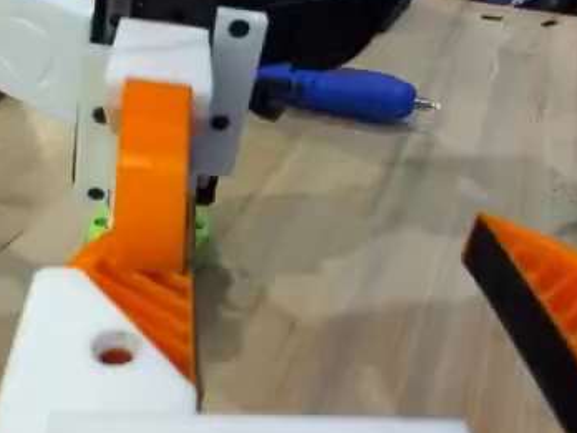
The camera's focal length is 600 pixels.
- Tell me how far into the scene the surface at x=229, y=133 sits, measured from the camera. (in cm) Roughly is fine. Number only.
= 24
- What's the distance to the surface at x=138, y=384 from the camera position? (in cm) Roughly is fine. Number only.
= 12
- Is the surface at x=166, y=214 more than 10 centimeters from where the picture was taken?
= yes
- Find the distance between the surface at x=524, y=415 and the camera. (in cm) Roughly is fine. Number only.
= 35
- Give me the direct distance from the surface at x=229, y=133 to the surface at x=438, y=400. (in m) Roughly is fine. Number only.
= 0.20
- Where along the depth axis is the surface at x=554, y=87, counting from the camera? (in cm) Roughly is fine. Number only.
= 70
